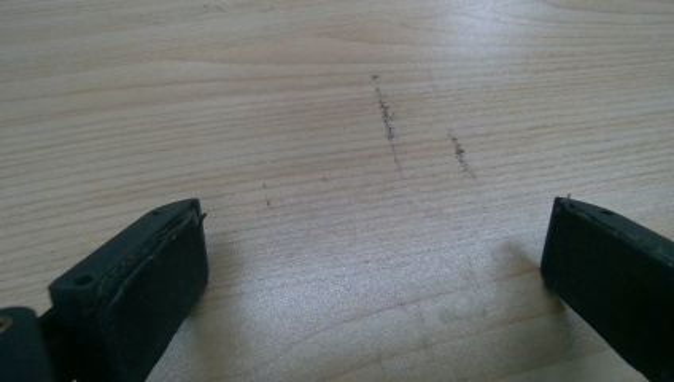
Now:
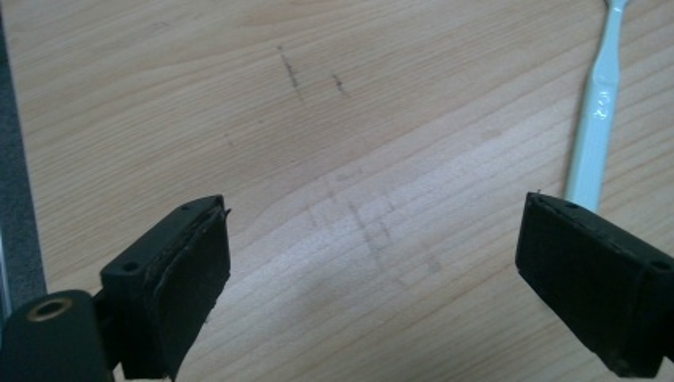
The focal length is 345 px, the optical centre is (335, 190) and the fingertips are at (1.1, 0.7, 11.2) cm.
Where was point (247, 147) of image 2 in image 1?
[294, 215]
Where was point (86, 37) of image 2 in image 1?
[109, 0]
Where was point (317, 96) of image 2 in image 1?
[422, 162]
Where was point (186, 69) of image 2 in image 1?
[231, 73]
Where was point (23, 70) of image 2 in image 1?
[6, 20]
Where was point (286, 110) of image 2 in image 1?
[371, 172]
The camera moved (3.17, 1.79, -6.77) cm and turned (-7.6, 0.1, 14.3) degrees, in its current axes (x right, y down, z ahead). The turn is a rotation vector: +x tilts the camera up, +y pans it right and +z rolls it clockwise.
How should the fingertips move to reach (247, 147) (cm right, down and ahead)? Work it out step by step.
Match in image 1: (294, 215)
Lens distortion: small
Corrected for the turn = (294, 215) rotated by (7.6, -0.1, -14.3) degrees = (295, 179)
Disparity in x = 295 - 247 = 48 px
Pixels from centre = 295 - 335 = -40 px
Depth = (focal length × move right - pixels from centre × move ahead) / disparity = (345 × 3.17 - (-40) × (-6.77)) / 48 = (1093.65 - 270.8) / 48 = 822.85 / 48 = 17.1 cm
Right of the camera = (x - centre x) × depth / focal length = (247 - 335) × 17.1 / 345 = -4.4 cm
Down from the camera = (y - centre y) × depth / focal length = (147 - 190) × 17.1 / 345 = -2.1 cm
From the fingertips = (right, down, depth) - fingertips = (-4.4, -2.1, 17.1) - (1.1, 0.7, 11.2) = (-5.5, -2.8, 5.9) cm
Would the fingertips close on that exact spot? no
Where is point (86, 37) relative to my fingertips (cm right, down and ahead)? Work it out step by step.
Match in image 1: (109, 0)
Lens distortion: small
Corrected for the turn = (109, 0) rotated by (7.6, -0.1, -14.3) degrees = (42, 5)
Disparity in x = 42 - 86 = -44 px
Pixels from centre = 42 - 335 = -293 px
Depth = (focal length × move right - pixels from centre × move ahead) / disparity = (345 × 3.17 - (-293) × (-6.77)) / (-44) = (1093.65 - 1983.61) / (-44) = -889.96 / (-44) = 20.2 cm
Right of the camera ≈ -14.7 cm
Down from the camera ≈ -9.1 cm
From the fingertips = (right, down, depth) - fingertips = (-14.7, -9.1, 20.2) - (1.1, 0.7, 11.2) = (-15.8, -9.8, 9.0) cm
Would the fingertips close on that exact spot? no
